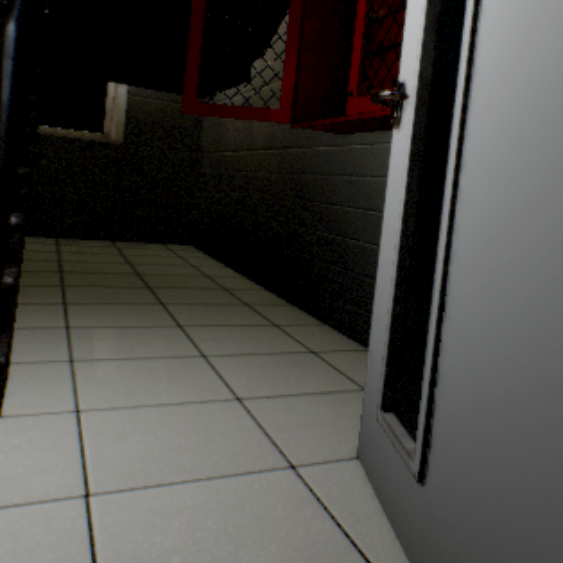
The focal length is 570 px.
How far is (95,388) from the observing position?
6.83 ft

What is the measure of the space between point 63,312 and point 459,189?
2485mm

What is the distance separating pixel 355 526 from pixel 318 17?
255 centimetres

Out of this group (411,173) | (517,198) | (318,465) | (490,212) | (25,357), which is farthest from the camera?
(25,357)

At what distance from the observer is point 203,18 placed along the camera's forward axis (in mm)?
3092

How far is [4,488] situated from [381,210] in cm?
188

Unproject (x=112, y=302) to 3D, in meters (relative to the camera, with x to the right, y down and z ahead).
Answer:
(-0.92, 0.09, 3.39)

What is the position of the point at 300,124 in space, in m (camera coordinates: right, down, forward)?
(0.11, -0.82, 2.92)

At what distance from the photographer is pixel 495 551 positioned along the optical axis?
844mm

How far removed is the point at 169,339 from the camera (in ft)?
8.95

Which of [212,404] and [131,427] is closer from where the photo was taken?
[131,427]

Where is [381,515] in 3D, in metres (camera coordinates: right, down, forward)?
(0.24, 0.54, 1.39)

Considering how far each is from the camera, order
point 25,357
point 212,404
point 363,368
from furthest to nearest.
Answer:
point 363,368, point 25,357, point 212,404

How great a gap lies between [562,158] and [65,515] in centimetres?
122

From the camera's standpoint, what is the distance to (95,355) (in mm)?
2424

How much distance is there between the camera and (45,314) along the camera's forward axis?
300cm

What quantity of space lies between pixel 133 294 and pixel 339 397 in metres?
1.88

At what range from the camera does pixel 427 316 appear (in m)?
1.23

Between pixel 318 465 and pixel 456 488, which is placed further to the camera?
pixel 318 465

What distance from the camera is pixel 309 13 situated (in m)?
2.94

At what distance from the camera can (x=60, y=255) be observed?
16.1 feet

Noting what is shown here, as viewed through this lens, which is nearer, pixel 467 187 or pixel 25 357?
pixel 467 187

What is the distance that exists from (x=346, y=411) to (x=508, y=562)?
1210 mm
